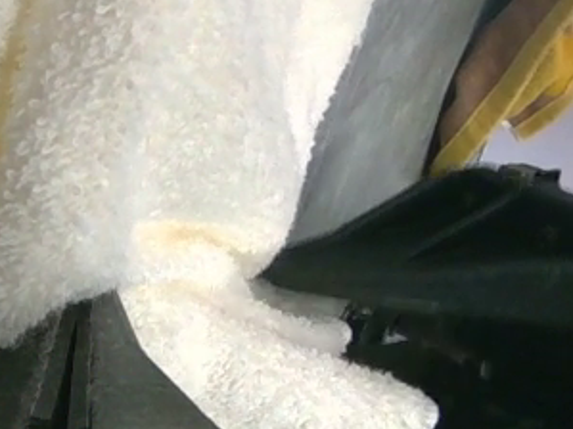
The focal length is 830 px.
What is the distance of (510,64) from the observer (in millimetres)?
509

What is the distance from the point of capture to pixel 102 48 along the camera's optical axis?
0.11 m

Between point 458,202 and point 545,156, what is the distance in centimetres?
61.6

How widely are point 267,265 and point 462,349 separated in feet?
0.27

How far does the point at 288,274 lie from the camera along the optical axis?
22.6 centimetres

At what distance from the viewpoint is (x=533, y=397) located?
0.25 m

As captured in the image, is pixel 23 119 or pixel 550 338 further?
pixel 550 338

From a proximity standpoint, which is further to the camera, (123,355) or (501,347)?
(501,347)

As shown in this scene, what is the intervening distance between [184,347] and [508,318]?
0.315ft

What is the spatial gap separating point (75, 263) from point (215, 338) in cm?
5.6

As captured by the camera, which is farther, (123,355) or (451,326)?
(451,326)

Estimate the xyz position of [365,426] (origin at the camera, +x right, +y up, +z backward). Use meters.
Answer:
(0.018, -0.051, -0.207)

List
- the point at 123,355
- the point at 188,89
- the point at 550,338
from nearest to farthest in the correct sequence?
the point at 123,355
the point at 188,89
the point at 550,338

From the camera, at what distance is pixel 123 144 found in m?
0.12

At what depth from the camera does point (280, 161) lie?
0.587 ft

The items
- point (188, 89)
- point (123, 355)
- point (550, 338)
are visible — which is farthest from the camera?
point (550, 338)

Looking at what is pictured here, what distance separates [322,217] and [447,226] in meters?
0.11

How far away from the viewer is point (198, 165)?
153 millimetres

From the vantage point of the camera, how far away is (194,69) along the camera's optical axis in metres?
0.14

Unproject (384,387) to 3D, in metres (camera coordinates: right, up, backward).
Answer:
(0.023, -0.043, -0.216)

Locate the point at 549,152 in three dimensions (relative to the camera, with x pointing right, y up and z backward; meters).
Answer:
(0.237, 0.059, -0.831)

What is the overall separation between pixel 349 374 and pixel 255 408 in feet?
0.10

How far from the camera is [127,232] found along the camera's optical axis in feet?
0.46
